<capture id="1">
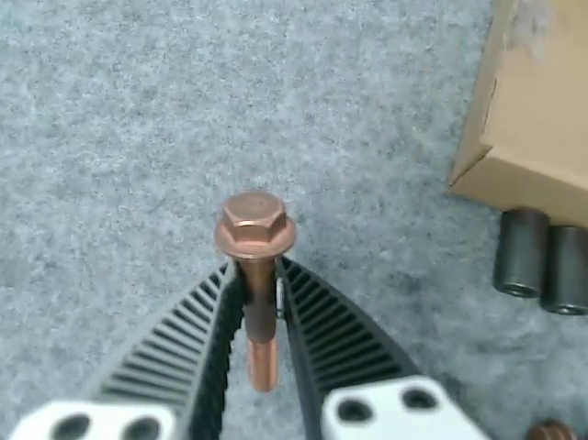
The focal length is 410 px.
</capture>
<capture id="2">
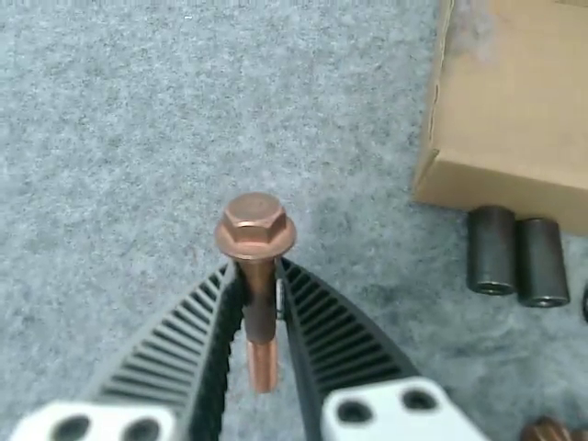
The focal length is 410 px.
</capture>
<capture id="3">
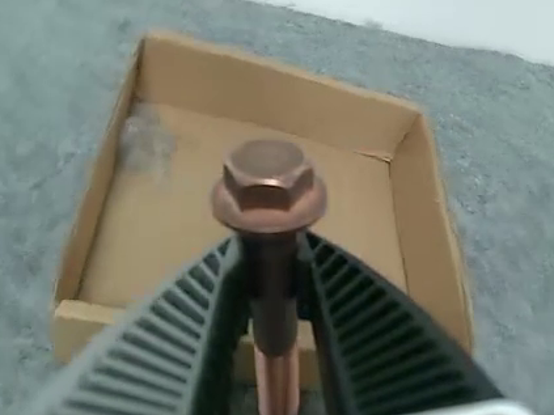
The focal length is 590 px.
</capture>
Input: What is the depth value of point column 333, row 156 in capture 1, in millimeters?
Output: approx. 197 millimeters
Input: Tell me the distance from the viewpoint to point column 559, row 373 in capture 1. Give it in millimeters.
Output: approx. 165 millimeters
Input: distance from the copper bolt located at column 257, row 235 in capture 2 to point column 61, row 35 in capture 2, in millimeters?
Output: approx. 228 millimeters
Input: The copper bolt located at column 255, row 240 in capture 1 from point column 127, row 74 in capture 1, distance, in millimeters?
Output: approx. 152 millimeters
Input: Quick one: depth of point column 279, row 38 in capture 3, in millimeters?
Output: approx. 364 millimeters
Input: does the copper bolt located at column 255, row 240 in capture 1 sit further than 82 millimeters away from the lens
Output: yes
